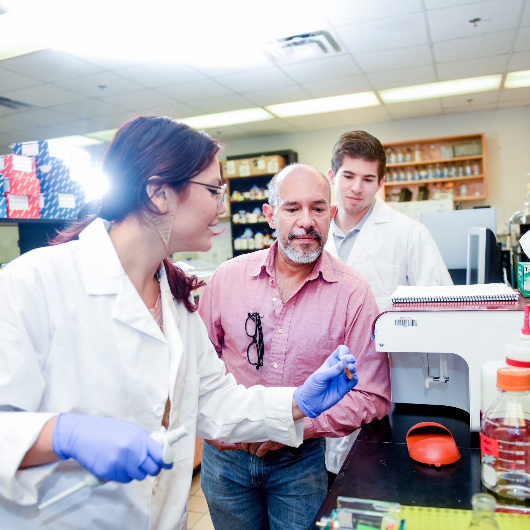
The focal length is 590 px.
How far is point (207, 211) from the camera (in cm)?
101.0
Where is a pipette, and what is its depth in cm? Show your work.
Location: (96, 481)
Edge pixels: (39, 508), (186, 431)
Size in the image = √((186 − 39)² + (508 − 431)²) = 166 px
Actual size ≈ 22.5 cm
Distance = focal length × actual size ÷ size in the image = 590 × 22.5 ÷ 166 = 80.0 cm
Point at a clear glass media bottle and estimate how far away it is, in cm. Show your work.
Location: (516, 447)
Edge pixels: (508, 368), (523, 513)
Size in the image = √((523 − 508)² + (513 − 368)²) = 146 px
Actual size ≈ 20.6 cm
Distance = focal length × actual size ÷ size in the image = 590 × 20.6 ÷ 146 = 83.2 cm
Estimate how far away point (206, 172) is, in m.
1.002
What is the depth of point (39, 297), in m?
0.854
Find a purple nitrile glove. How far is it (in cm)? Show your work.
Location: (108, 447)
Edge pixels: (54, 430), (171, 466)
Size in the image = √((171 − 54)² + (466 − 430)²) = 122 px
Actual size ≈ 16.7 cm
Distance = focal length × actual size ÷ size in the image = 590 × 16.7 ÷ 122 = 80.8 cm
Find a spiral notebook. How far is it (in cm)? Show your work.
Location: (454, 293)
Edge pixels: (391, 295), (517, 293)
Size in the image = √((517 − 391)² + (295 − 293)²) = 126 px
Actual size ≈ 24.6 cm
Distance = focal length × actual size ÷ size in the image = 590 × 24.6 ÷ 126 = 115.2 cm
